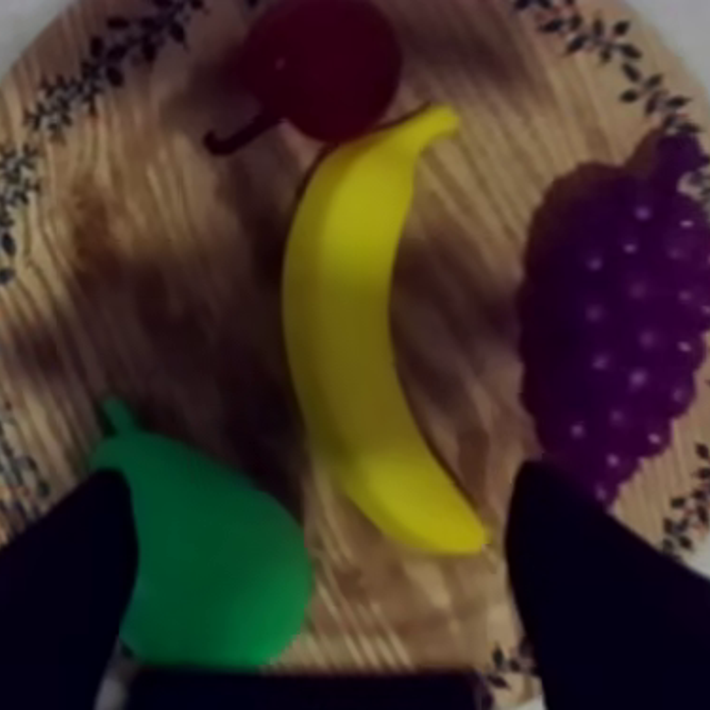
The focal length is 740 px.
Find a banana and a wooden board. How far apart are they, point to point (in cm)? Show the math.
Banana: at (367, 442), depth: about 21.0 cm
Wooden board: at (102, 276), depth: about 22.1 cm
Gap across the image: about 9.7 cm
Depth gap = 22.1 - 21.0 = 1.1 cm
Total distance = sqrt(gap across the image^2 + depth gap^2) = sqrt(9.7^2 + 1.1^2) = 9.8 cm
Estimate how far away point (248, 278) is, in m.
0.232
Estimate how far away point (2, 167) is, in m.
0.205
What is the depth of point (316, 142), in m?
0.228
